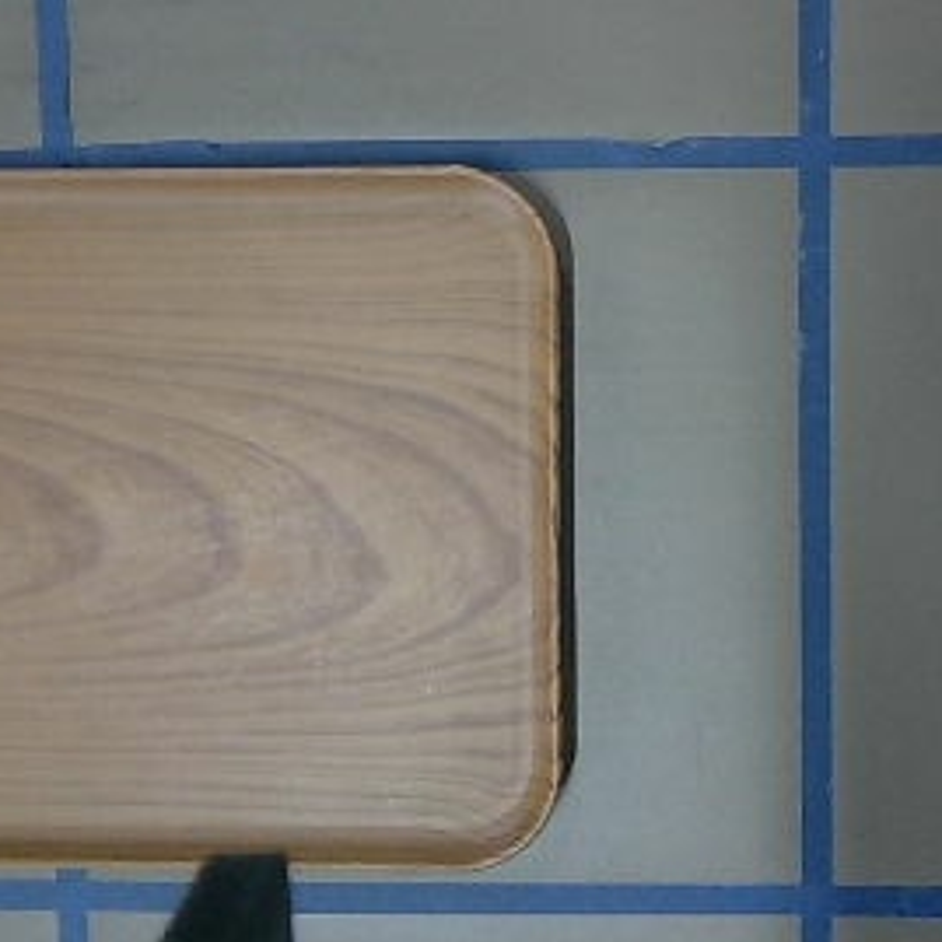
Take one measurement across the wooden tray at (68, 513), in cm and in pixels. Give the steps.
Real size ≈ 22.2 cm
Opposite edges: (78, 172), (83, 855)
Size in pixels = √((83 - 78)² + (855 - 172)²) = 683 px
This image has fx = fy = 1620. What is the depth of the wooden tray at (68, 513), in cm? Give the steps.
Depth = focal length · real size / size in pixels = 1620 · 22.2 / 683 = 52.7 cm
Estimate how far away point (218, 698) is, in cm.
52.5
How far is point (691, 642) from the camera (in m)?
0.520
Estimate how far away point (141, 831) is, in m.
0.527
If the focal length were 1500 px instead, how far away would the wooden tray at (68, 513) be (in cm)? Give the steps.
Depth = focal length · real size / size in pixels = 1500 · 22.2 / 683 = 48.8 cm
